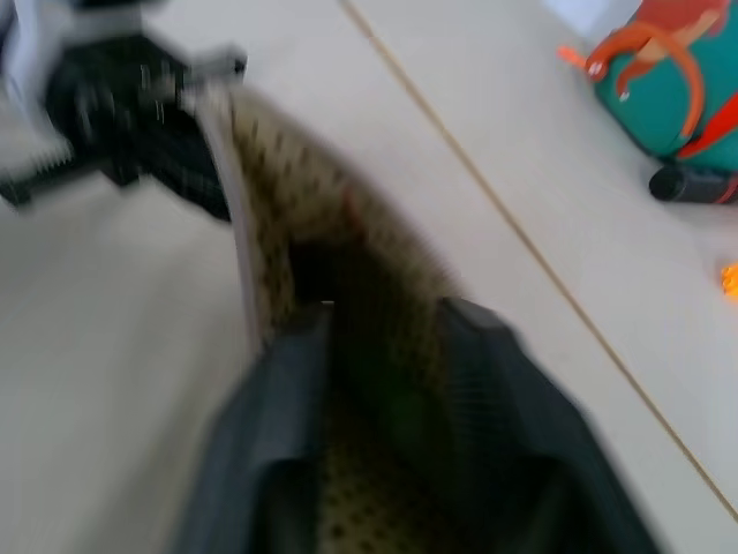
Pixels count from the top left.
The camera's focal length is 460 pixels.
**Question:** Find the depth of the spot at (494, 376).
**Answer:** 0.072 m

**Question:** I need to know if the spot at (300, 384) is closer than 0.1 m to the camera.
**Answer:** yes

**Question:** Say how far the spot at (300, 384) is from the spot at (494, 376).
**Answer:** 0.030 m

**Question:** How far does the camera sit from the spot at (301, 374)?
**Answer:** 0.068 m

